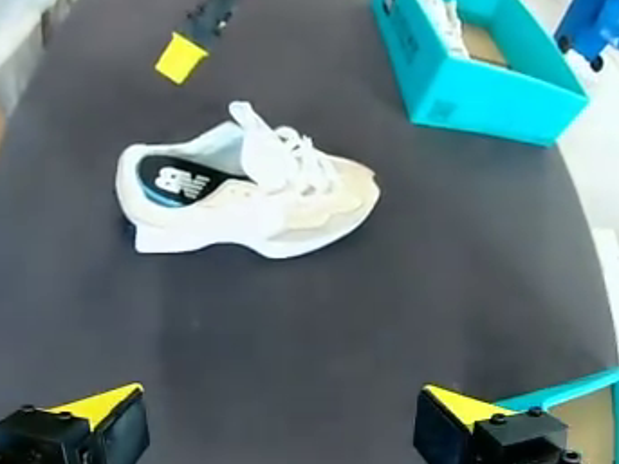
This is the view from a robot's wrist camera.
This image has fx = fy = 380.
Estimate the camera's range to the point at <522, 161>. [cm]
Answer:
57.0 cm
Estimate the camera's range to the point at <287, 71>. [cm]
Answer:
56.5 cm
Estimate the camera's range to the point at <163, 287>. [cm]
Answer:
39.2 cm
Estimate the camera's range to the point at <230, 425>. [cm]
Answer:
34.2 cm
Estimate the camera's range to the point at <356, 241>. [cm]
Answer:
45.3 cm
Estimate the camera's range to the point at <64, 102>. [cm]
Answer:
48.6 cm
